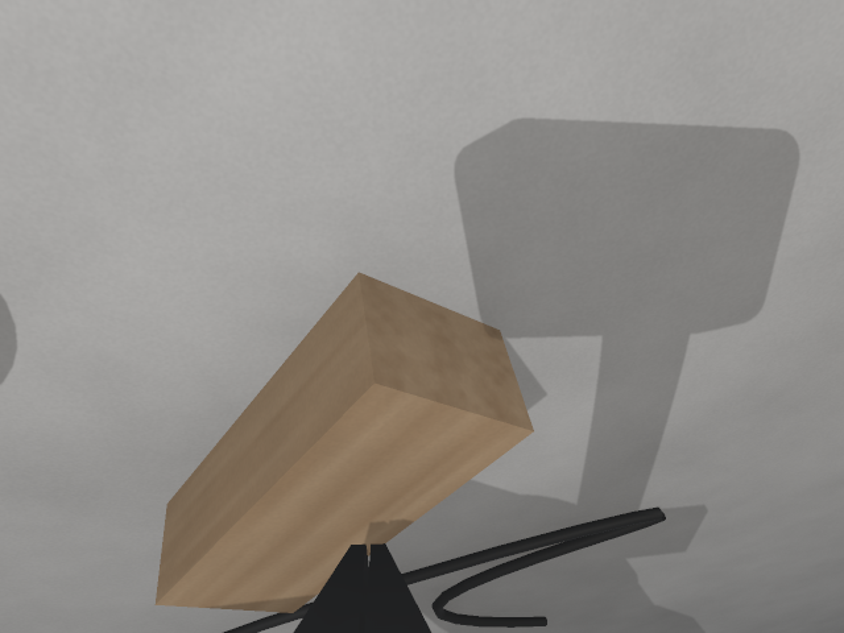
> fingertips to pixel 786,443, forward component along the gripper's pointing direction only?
About 5.8cm
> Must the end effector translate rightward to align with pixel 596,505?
Yes
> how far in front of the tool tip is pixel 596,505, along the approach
About 5.5cm
